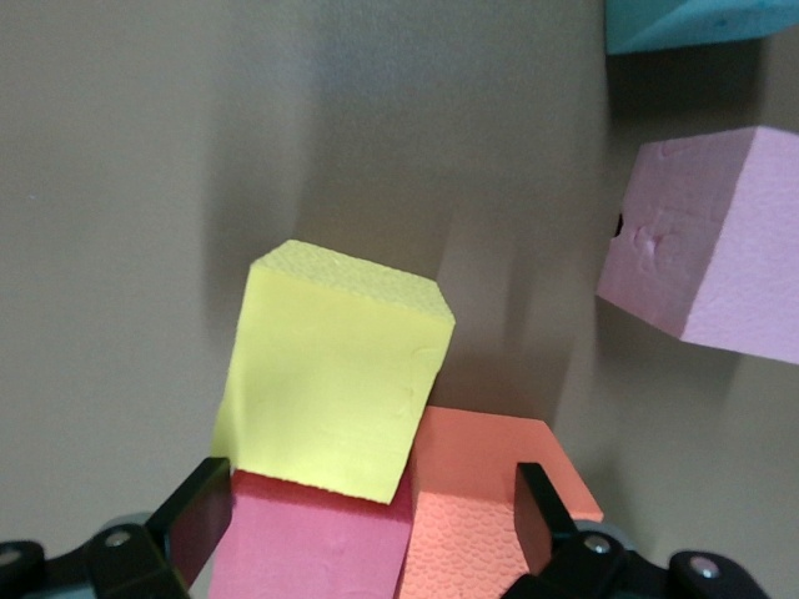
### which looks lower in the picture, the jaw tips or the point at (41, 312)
the jaw tips

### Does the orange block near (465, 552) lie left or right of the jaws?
right

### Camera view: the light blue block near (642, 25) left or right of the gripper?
right

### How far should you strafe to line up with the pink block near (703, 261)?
right 9.6 cm

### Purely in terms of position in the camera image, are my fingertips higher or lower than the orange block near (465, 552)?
higher

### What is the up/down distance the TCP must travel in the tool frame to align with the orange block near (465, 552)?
down 1.6 cm

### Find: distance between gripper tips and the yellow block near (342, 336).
6.0 cm

